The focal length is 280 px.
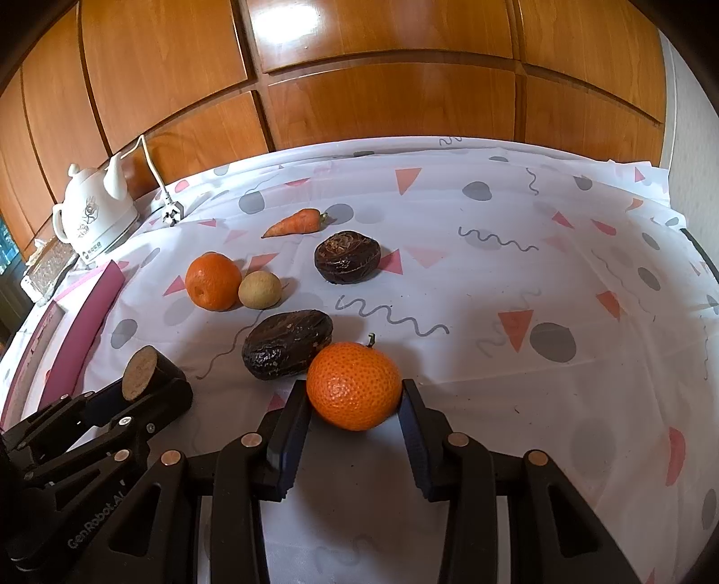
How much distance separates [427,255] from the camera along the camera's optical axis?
7.43 inches

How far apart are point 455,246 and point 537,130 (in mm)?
320

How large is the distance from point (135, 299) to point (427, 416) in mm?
260

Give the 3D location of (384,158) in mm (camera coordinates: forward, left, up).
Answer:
(308, -41, 196)

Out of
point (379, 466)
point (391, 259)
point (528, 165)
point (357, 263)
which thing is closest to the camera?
point (379, 466)

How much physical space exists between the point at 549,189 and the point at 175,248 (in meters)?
0.39

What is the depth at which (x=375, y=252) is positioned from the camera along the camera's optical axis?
17.3 cm

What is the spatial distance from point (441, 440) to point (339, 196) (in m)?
0.24

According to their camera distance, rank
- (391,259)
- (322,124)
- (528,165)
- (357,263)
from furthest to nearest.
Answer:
(322,124), (528,165), (391,259), (357,263)

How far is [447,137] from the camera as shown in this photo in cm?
31.2

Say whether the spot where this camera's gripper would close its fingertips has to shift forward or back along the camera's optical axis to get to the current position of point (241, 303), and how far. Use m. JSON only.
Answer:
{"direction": "forward", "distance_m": 0.051}

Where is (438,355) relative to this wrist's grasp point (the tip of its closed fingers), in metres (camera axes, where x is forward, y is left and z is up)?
(0.004, -0.042, 0.016)

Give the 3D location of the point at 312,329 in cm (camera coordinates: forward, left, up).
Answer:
(11.8, 1.7, -0.7)

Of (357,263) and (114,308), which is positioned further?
(114,308)

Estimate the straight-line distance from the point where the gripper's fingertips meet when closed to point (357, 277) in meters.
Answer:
0.07

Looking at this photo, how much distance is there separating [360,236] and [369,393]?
0.11 metres

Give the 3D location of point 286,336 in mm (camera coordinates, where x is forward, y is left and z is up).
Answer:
(117, 29, -10)

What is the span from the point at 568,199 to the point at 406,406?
0.28 metres

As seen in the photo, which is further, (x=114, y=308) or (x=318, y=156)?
(x=318, y=156)

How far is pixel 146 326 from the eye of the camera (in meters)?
0.17

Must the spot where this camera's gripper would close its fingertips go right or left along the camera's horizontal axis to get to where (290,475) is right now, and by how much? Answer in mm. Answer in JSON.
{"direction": "left", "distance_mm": 20}

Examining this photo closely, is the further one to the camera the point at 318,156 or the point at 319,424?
the point at 318,156

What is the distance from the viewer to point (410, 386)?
10.7 centimetres

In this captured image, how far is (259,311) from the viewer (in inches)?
6.79

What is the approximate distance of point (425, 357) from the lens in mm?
134

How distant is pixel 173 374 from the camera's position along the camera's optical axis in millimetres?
120

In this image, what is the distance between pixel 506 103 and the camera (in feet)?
0.87
